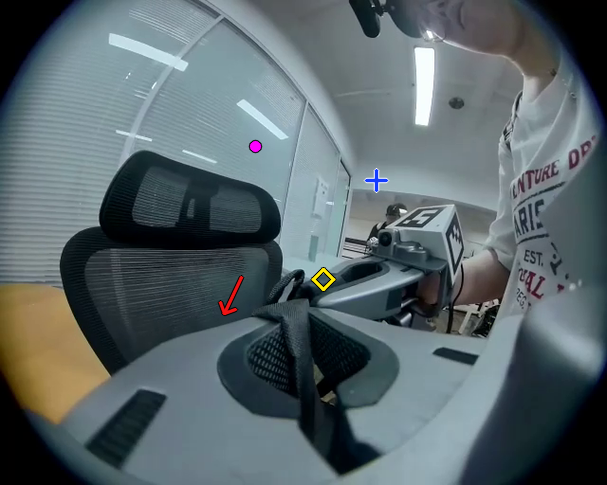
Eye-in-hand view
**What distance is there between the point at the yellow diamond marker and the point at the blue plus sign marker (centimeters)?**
Approximately 310.8 centimeters

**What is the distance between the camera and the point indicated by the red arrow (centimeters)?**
Approximately 33.0 centimeters

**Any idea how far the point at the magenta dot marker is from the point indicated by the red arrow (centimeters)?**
Approximately 93.8 centimeters

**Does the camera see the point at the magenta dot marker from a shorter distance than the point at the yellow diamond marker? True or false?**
False

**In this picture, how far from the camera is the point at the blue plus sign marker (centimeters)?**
Approximately 257.8 centimeters

